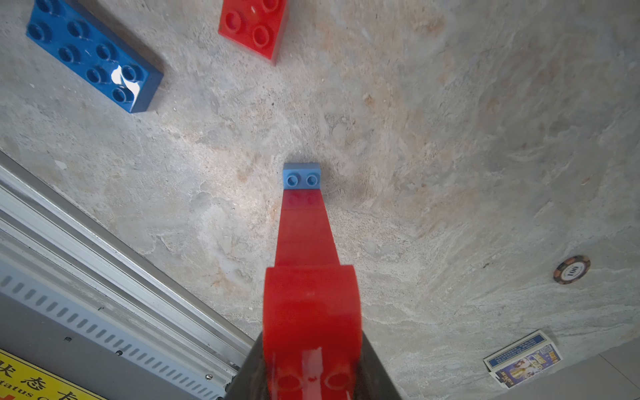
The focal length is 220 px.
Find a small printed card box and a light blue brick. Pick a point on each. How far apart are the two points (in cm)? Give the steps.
Small printed card box: at (523, 359), depth ≈ 32.6 cm
Light blue brick: at (301, 177), depth ≈ 18.2 cm
Difference across the image ≈ 39.1 cm
Depth difference = 32.6 - 18.2 = 14.4 cm
Total distance = sqrt(difference across the image^2 + depth difference^2) = sqrt(39.1^2 + 14.4^2) = 41.7 cm
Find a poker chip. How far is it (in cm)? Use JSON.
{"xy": [571, 269], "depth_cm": 27.4}
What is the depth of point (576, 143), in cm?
20.3
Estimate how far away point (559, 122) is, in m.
0.19
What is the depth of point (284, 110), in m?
0.17
